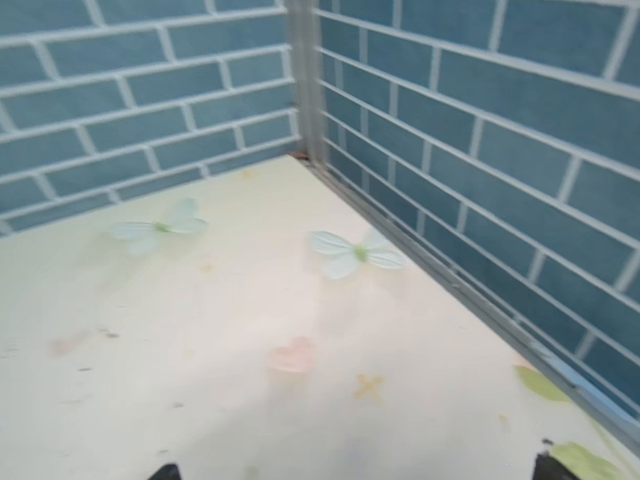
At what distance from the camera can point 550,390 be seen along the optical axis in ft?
0.80

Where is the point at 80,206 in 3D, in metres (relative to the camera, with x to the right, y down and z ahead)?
(-0.301, -0.037, 0.473)

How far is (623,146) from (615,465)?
190mm

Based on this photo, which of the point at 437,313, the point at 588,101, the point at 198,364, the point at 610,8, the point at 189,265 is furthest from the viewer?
the point at 189,265

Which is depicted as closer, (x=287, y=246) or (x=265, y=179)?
(x=287, y=246)

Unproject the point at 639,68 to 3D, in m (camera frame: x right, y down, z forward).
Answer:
(0.183, -0.091, 0.196)

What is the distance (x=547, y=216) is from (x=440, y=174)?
0.12 meters

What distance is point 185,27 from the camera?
1.478ft

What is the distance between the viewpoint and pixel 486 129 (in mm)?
305

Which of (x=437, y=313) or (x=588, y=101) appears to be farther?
(x=437, y=313)

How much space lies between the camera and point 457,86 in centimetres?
32.1

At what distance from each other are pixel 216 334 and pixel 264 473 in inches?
4.62

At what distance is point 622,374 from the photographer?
0.25m

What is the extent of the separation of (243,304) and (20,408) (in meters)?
0.17

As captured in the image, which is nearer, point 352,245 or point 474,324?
point 474,324

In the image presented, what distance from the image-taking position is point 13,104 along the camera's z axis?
1.381 feet

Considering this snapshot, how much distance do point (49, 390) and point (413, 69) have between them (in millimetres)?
409

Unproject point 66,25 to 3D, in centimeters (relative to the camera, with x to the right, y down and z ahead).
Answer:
(-26.3, -20.7, 40.7)

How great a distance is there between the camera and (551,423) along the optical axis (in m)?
0.23

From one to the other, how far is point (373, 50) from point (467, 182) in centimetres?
18.3

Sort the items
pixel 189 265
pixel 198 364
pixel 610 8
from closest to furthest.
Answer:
pixel 610 8
pixel 198 364
pixel 189 265

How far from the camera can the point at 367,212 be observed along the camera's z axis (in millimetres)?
459

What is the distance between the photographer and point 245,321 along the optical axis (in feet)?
1.01
